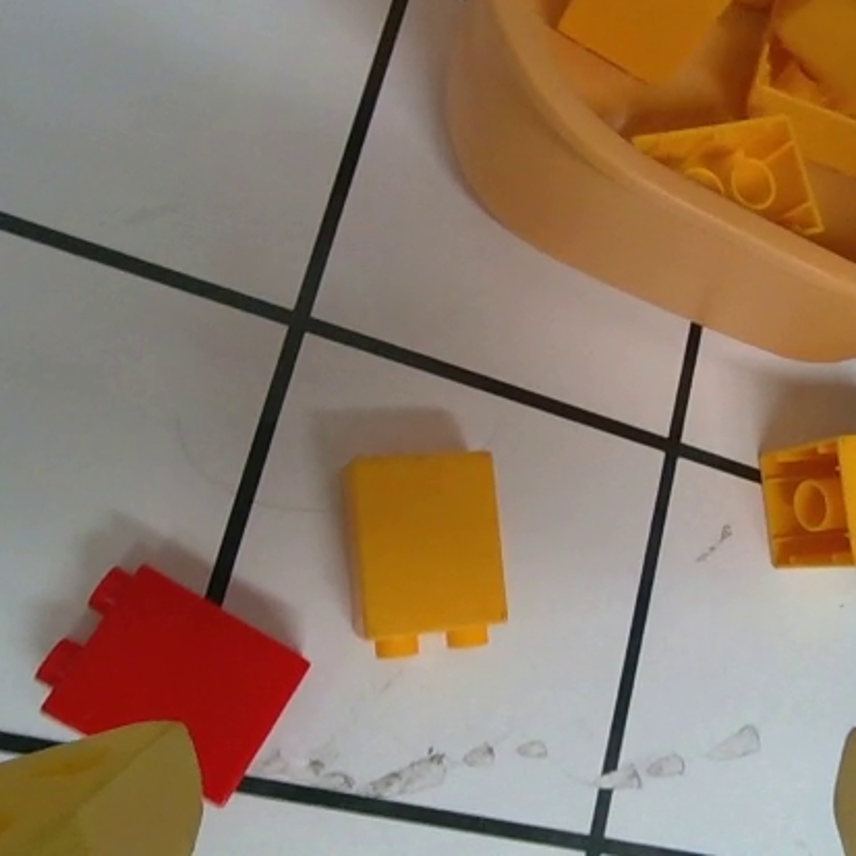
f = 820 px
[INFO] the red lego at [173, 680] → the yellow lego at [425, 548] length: 5.5 centimetres
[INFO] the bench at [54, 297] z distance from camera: 17.1 centimetres
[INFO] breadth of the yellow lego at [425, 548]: 3.3 centimetres
